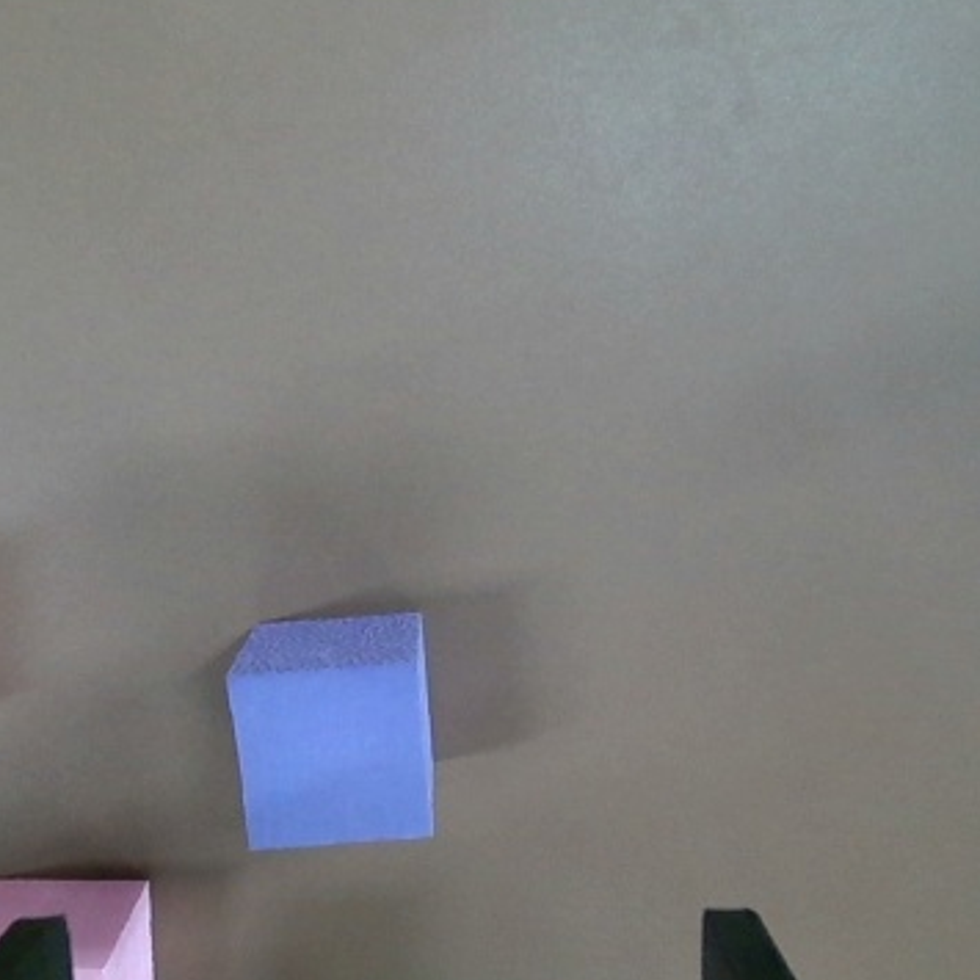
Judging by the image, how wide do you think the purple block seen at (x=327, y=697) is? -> 6.1cm
